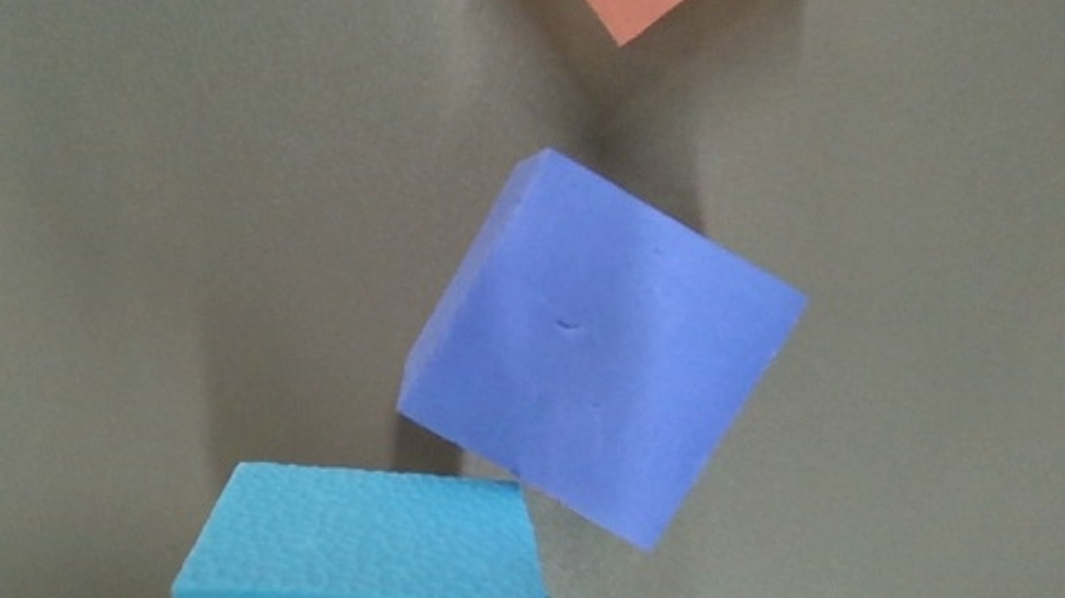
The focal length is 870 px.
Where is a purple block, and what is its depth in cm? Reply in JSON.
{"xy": [594, 347], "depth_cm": 17.0}
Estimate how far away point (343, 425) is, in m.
0.235
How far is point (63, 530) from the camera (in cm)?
24.0
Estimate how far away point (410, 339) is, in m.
0.231
